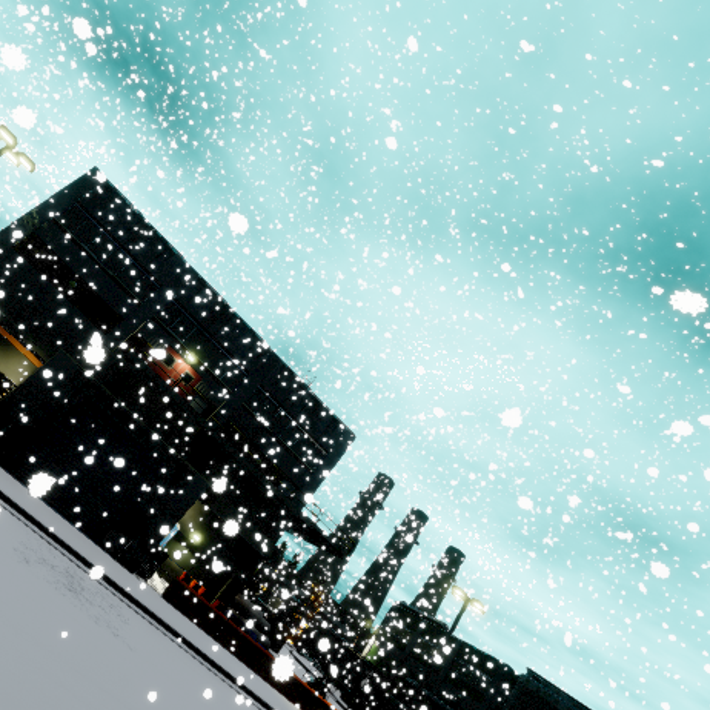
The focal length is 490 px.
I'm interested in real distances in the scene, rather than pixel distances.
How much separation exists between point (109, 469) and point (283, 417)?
1409 cm

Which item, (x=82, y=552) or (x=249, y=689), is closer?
(x=82, y=552)

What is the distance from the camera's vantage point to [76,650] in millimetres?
9516

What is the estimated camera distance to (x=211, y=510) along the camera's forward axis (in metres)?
29.9

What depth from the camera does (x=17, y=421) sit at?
19.4m

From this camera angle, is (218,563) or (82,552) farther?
(82,552)

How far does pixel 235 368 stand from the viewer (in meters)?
32.7

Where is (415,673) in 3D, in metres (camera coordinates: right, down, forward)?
(8.21, 45.23, 69.82)

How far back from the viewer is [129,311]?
97.3 feet

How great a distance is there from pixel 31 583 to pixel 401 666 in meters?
74.9

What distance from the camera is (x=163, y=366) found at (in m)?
30.2

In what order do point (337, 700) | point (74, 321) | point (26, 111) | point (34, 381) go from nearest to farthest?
point (26, 111) < point (34, 381) < point (74, 321) < point (337, 700)

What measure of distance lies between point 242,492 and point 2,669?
25.3 meters

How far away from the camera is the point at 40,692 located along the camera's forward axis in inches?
279

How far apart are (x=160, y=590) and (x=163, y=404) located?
10.8 metres

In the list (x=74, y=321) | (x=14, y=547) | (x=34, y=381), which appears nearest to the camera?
(x=14, y=547)

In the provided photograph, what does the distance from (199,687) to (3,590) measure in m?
7.53

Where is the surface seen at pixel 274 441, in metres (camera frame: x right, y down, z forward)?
(-5.68, 5.99, 33.21)

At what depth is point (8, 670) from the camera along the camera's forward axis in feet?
22.7

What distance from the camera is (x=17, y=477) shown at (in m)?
19.4

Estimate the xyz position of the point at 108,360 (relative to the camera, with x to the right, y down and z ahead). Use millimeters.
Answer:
(-14989, 372, 28648)

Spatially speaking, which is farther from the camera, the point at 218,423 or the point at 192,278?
the point at 192,278

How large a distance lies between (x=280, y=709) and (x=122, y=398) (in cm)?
1852
